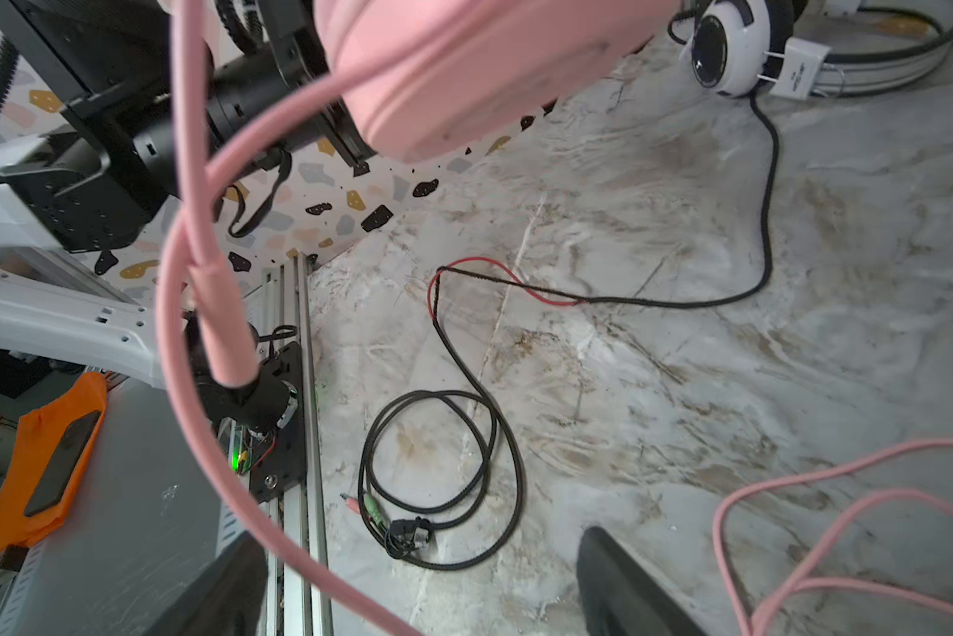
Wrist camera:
[INFO] the pink headset at column 445, row 50 left/right from fingers: right: 6 millimetres
[INFO] Own-frame vertical end effector shift toward the pink headset at column 445, row 50: up
[INFO] TCP advance needed to reach the pink headset at column 445, row 50: 41 millimetres
